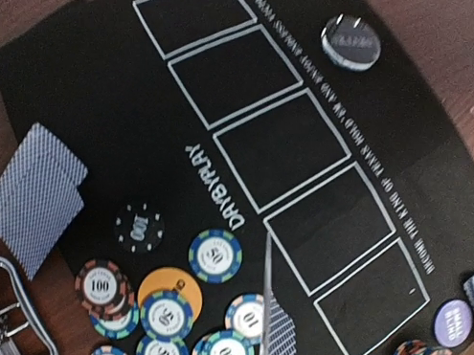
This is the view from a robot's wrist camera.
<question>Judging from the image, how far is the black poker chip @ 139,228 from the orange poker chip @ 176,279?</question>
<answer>2 inches</answer>
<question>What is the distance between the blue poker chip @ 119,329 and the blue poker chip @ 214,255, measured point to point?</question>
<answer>4 inches</answer>
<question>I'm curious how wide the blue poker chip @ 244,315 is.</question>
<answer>1 inch</answer>
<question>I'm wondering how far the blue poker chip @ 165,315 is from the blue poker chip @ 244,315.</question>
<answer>2 inches</answer>
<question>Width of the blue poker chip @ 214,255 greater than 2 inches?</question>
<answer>nope</answer>
